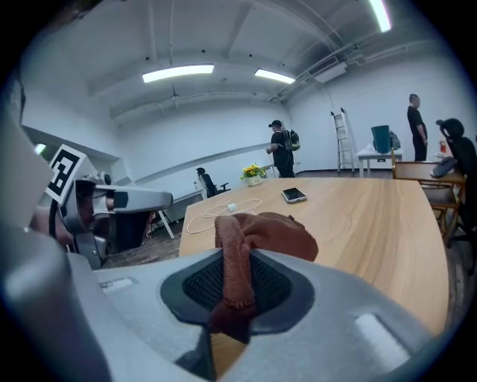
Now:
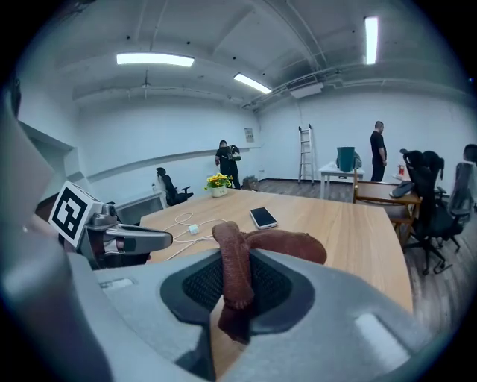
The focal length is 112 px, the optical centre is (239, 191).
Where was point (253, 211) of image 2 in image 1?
[284, 191]
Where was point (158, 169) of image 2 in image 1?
[198, 169]
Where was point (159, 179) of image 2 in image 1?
[200, 178]
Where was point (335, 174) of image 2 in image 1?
[373, 157]
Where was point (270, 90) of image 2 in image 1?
[293, 79]
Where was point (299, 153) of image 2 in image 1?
[336, 140]
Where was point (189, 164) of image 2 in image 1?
[226, 162]
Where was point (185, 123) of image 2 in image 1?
[217, 125]
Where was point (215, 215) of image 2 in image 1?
[251, 197]
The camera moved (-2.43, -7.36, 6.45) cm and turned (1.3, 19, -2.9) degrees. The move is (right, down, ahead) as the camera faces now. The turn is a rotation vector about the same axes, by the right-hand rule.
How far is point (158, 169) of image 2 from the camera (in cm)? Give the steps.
Match in image 1: (198, 169)
Lens distortion: too large to triangulate
Depth ≈ 196.5 cm
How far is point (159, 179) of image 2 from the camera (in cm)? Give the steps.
Match in image 1: (200, 178)
Lens distortion: too large to triangulate
Depth ≈ 216.0 cm
